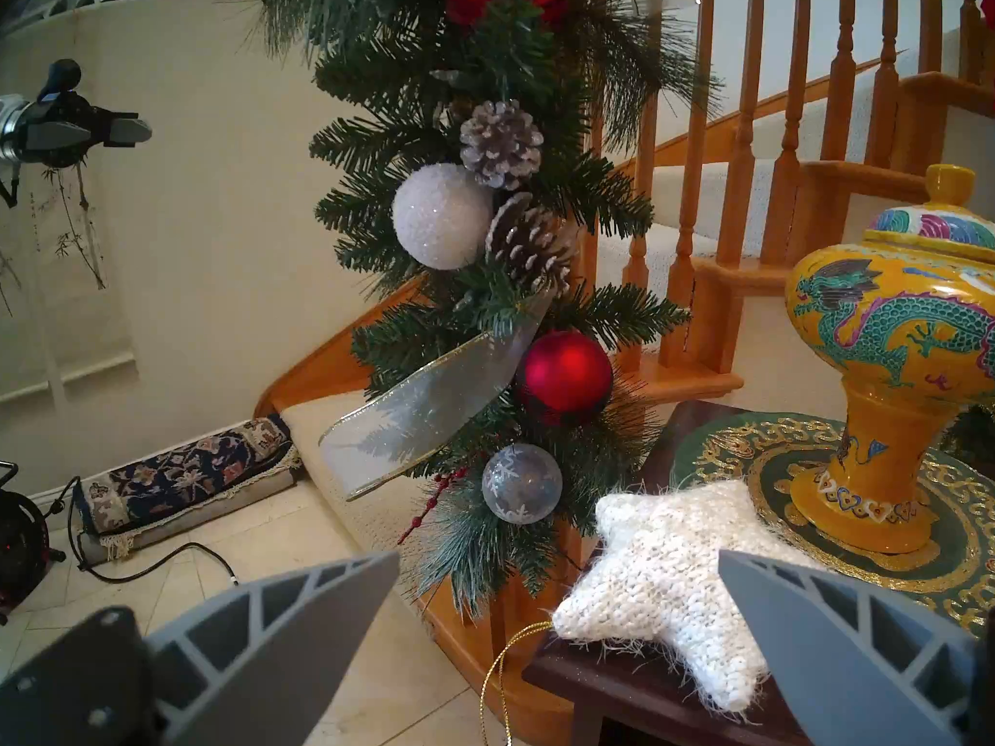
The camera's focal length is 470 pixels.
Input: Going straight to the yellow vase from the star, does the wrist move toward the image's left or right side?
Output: right
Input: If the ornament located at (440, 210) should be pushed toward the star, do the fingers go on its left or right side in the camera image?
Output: left
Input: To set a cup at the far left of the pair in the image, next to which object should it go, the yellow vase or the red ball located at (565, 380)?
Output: the red ball
